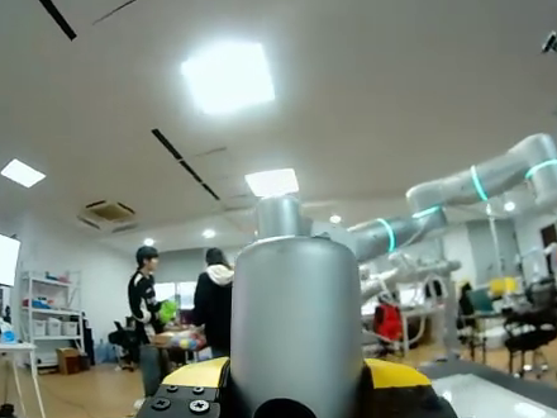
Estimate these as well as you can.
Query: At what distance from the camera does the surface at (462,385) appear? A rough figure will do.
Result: Approximately 0.4 m.
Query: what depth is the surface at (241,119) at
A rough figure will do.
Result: Approximately 2.4 m.
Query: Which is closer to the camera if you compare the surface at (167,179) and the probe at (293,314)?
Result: The probe at (293,314).
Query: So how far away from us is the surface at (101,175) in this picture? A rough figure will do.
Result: Approximately 2.8 m.
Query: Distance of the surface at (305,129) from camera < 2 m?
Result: No.
